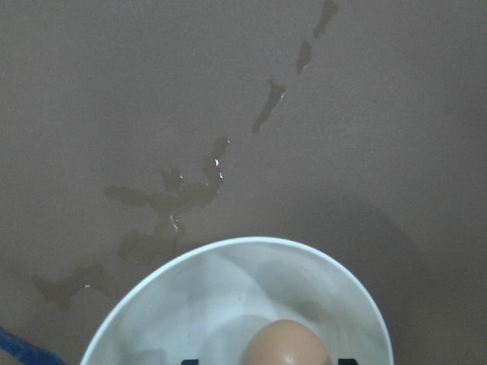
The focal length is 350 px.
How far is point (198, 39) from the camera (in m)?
0.164
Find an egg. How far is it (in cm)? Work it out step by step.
Location: (284, 342)
Opposite edges: (249, 342), (321, 342)
Size in the image = 321 - 249 = 72 px
Actual size ≈ 3.2 cm
Distance from the camera = focal length × actual size / size in the image = 350 × 3.2 / 72 = 15.6 cm
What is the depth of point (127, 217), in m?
0.158
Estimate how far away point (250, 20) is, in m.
0.170
